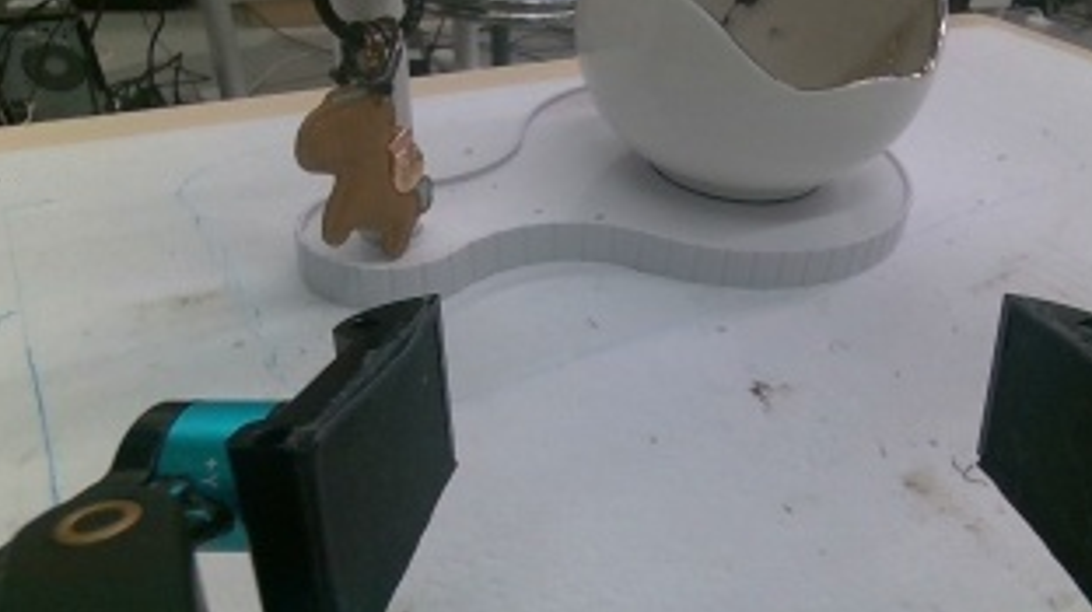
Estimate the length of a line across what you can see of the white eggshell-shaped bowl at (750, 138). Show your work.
Physical size ≈ 12.2 cm
Edge pixels: (579, 37), (913, 112)
Apparent size = √((913 - 579)² + (112 - 37)²) = 342 px
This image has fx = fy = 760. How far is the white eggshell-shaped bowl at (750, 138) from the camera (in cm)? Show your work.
Depth = focal length · physical size / apparent size = 760 · 12.2 / 342 = 27.1 cm
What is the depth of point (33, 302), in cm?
22.4
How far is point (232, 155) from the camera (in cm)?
31.0
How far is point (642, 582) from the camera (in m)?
0.172
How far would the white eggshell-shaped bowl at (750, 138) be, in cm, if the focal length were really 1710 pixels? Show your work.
Depth = focal length · physical size / apparent size = 1710 · 12.2 / 342 = 61.0 cm
